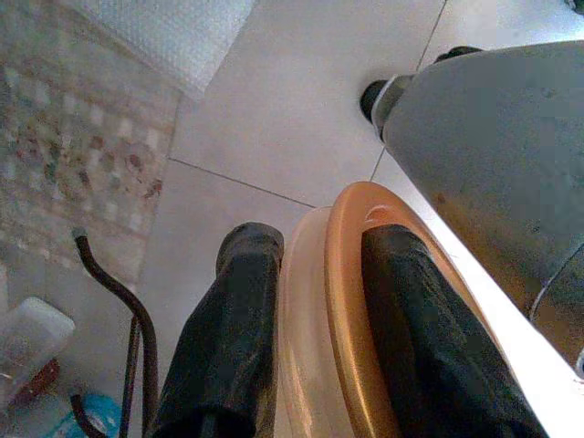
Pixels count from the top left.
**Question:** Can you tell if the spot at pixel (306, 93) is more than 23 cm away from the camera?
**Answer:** yes

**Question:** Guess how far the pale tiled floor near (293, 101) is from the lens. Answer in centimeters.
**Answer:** Approximately 55.2 cm.

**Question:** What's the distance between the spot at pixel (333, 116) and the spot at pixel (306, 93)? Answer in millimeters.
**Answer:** Roughly 54 mm in a straight line.

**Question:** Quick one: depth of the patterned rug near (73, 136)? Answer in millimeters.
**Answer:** That's 606 mm.

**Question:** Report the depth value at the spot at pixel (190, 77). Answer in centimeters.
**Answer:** That's 52.5 cm.

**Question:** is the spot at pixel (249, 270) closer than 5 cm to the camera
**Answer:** no

